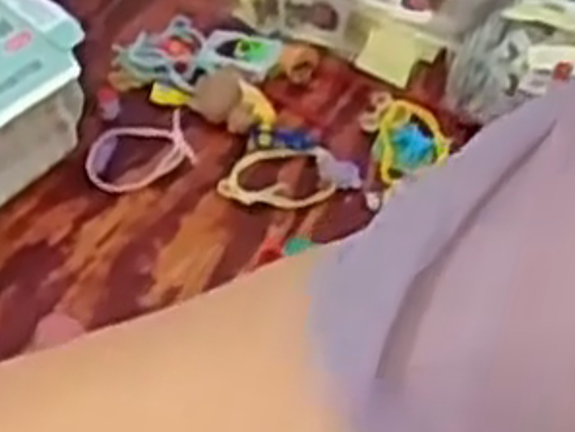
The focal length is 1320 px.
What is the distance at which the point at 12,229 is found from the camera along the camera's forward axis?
0.68 meters

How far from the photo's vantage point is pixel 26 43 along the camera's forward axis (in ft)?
2.20

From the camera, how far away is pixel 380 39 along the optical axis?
0.73 metres

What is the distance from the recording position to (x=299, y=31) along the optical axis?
767mm

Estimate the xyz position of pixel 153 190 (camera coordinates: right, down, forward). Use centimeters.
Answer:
(-7.0, -1.3, 68.8)

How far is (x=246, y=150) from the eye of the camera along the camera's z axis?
71.1 centimetres

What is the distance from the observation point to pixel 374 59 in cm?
74.1

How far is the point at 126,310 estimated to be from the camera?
64.1cm

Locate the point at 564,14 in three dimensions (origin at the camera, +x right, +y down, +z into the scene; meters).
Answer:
(0.146, -0.108, 0.736)

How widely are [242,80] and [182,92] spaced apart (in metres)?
0.03

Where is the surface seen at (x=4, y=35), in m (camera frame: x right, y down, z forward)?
(-0.146, -0.094, 0.675)

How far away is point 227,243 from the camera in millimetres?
679

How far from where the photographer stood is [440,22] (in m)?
0.79

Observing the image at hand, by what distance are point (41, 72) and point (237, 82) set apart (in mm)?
119

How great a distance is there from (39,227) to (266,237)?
0.12 meters
